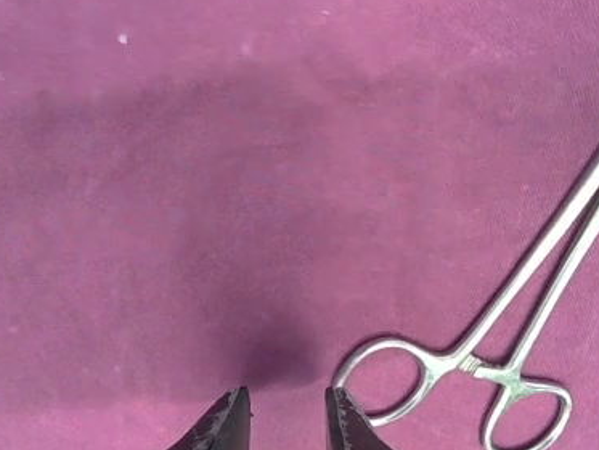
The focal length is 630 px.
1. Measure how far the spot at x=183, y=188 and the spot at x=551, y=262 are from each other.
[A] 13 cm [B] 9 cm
B
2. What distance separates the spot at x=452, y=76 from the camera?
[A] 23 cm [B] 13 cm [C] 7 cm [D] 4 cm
B
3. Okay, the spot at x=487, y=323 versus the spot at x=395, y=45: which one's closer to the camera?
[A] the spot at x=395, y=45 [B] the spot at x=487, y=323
A
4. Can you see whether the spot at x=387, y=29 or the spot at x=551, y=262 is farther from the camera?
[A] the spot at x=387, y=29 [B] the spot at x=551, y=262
B
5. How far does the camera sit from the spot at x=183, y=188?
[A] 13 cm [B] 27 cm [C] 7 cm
A
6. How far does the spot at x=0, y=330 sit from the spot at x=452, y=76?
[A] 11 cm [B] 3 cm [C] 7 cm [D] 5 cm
A
